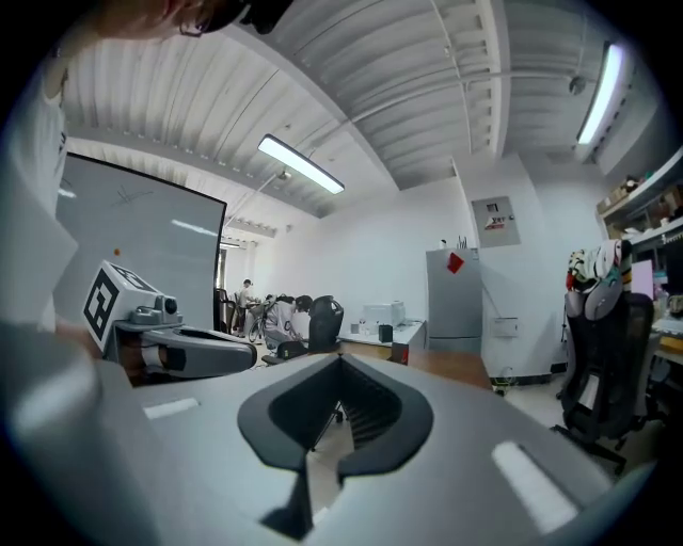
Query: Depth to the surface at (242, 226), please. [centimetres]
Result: 334.4 centimetres
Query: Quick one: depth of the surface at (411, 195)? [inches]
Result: 88.0 inches
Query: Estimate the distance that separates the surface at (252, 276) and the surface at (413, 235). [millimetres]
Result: 4304 millimetres
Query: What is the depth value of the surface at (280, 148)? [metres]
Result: 1.284 metres
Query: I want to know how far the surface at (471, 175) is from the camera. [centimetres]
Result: 158.1 centimetres
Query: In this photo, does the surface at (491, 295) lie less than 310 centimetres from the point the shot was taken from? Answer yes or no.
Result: yes
